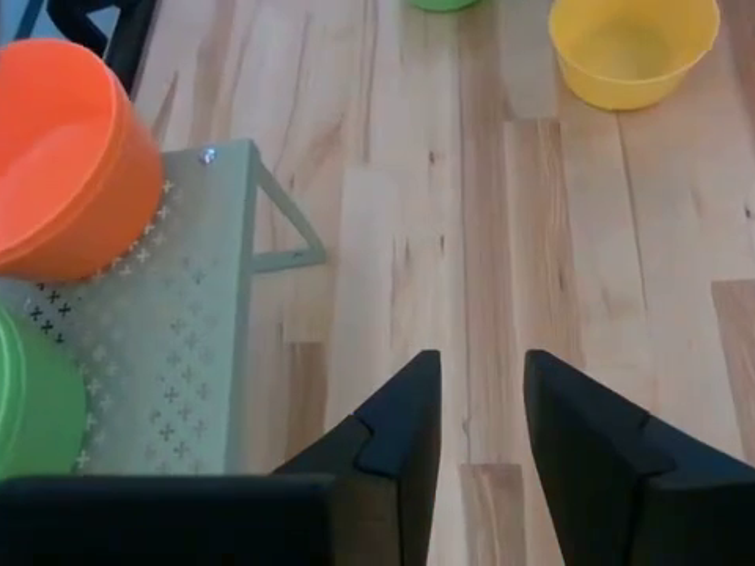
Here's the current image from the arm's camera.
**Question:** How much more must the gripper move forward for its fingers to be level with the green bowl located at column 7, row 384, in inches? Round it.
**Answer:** about 2 inches

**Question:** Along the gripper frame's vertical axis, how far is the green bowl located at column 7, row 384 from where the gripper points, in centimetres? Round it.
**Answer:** 4 centimetres down

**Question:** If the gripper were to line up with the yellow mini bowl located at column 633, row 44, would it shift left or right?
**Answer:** right

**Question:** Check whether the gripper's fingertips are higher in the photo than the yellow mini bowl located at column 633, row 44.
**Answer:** no

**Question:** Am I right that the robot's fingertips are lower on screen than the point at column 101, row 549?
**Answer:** no

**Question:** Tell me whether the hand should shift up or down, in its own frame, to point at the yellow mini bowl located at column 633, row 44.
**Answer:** up

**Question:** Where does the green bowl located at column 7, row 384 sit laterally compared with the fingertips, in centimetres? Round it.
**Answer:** 16 centimetres left

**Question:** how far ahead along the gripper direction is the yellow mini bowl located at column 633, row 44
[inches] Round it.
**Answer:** about 14 inches

